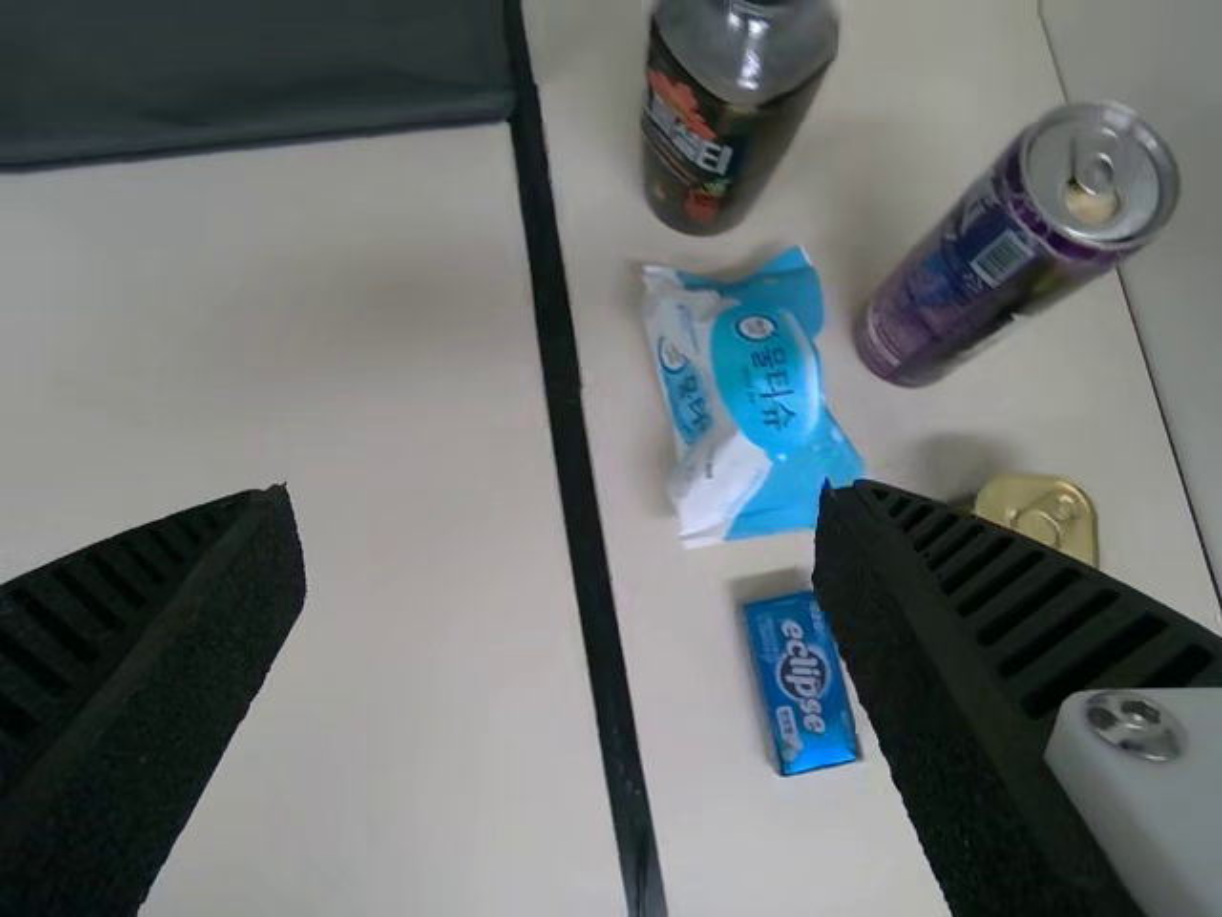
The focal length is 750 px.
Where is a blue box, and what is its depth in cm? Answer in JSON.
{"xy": [799, 677], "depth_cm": 33.6}
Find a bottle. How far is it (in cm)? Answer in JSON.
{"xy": [736, 67], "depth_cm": 28.2}
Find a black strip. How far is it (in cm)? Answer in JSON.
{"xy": [554, 319], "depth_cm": 38.6}
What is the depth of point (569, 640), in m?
0.354
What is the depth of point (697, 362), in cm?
33.3
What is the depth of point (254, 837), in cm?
33.0
